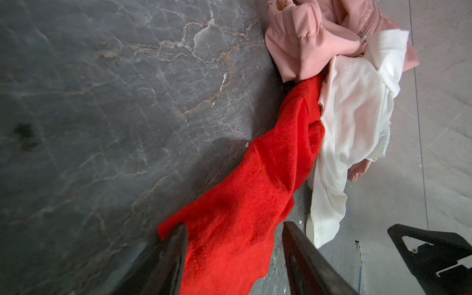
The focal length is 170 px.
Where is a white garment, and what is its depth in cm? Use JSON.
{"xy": [359, 88], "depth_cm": 19.4}
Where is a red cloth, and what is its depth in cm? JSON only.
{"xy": [231, 220], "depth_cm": 10.0}
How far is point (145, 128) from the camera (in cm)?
8.8
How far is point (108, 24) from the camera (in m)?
0.079
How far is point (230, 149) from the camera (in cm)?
13.7
